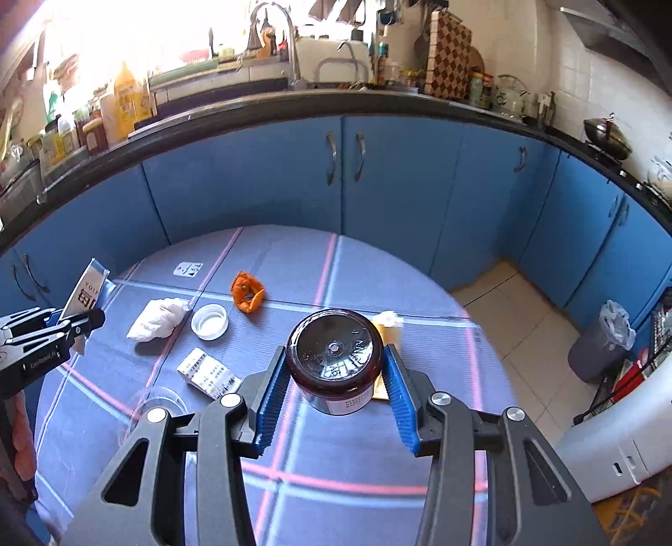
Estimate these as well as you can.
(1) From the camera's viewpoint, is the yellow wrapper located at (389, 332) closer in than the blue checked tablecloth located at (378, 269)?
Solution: Yes
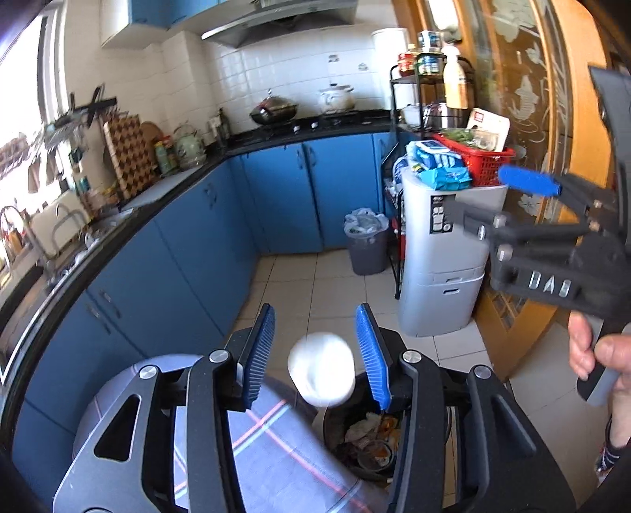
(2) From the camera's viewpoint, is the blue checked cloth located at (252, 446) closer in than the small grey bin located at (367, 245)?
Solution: Yes
